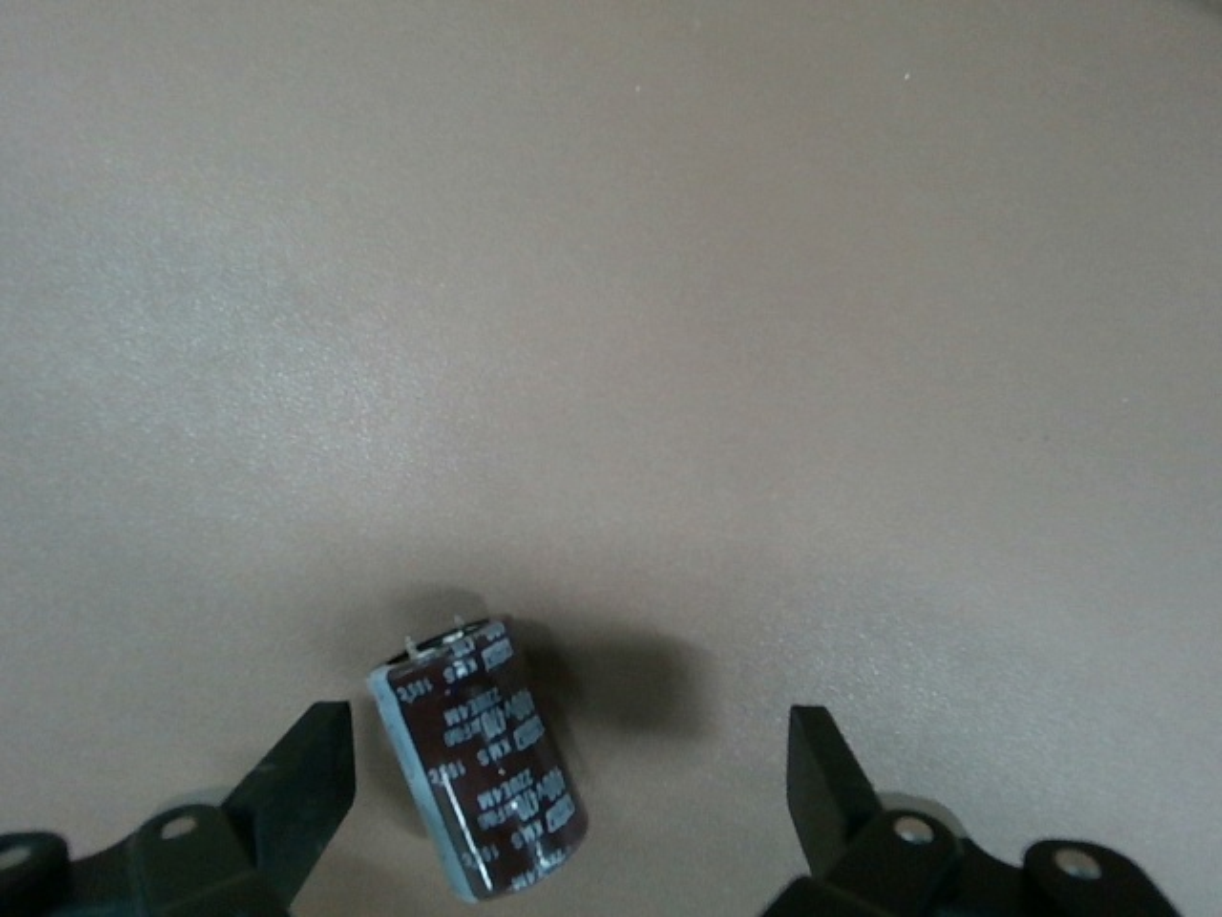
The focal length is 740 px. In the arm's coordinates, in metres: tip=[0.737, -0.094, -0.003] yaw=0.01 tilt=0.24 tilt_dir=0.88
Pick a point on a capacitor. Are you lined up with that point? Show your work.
Capacitor: at (482, 755)
Spot straight below the gripper: (570, 746)
Error right in the picture ≈ -0.019 m
Error up in the picture ≈ 0.007 m
Picture right, in the arm's axes = (cos(yaw), sin(yaw)) = (cos(0.01), sin(0.01)) = (1.000, 0.010)
Picture up, in the arm's axes = (-sin(yaw), cos(yaw)) = (-0.010, 1.000)
Move = error right * picture right + error up * picture up = -0.019 * (1.000, 0.010) + 0.007 * (-0.010, 1.000) = (-0.019, 0.007) m
Target = tip + move = (0.737, -0.094) + (-0.019, 0.007) = (0.718, -0.087) m
Distance to move = sqrt((-0.019)^2 + 0.007^2) = 0.02025 m
Lined up (within 0.02 m)? 0.02025 >= 0.02, so no
